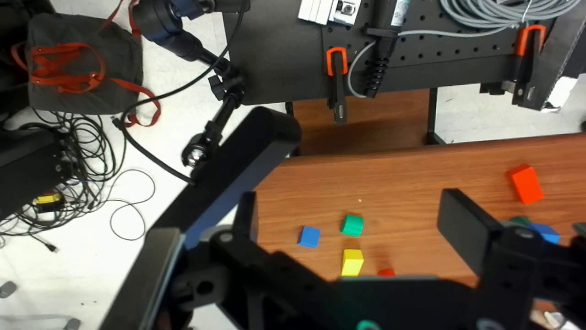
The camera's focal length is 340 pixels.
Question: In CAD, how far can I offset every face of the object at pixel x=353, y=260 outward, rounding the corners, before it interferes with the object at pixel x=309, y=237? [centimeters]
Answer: about 5 cm

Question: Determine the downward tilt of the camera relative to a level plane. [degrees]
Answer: about 67°

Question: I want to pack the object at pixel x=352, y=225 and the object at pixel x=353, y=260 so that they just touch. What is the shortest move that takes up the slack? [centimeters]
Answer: about 4 cm

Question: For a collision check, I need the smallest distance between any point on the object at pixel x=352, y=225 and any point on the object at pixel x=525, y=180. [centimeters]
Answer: about 24 cm

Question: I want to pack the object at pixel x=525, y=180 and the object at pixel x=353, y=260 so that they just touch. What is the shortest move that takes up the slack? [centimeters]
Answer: about 27 cm

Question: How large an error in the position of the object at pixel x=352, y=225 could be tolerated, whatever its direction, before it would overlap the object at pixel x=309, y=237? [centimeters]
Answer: about 4 cm

